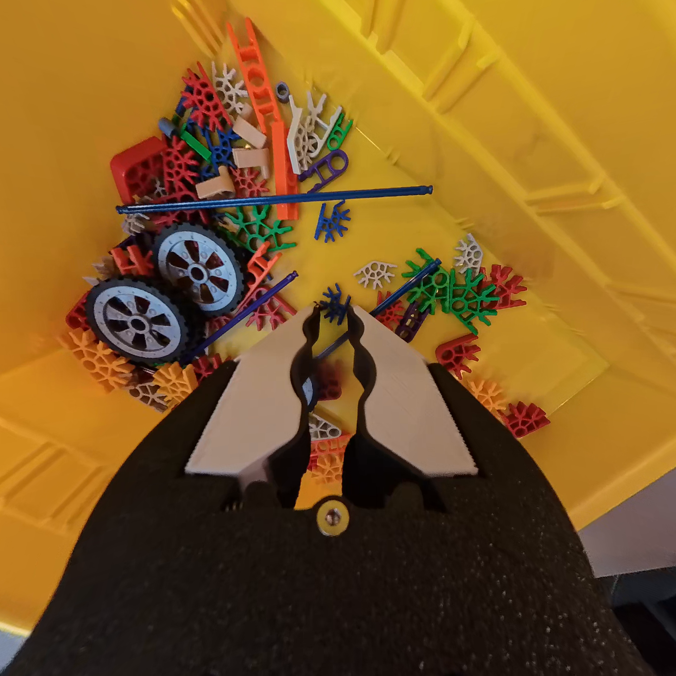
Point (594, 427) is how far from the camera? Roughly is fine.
about 0.16 metres

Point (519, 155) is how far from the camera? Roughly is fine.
about 0.08 metres

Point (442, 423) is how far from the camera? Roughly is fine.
about 0.08 metres

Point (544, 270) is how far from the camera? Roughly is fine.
about 0.13 metres

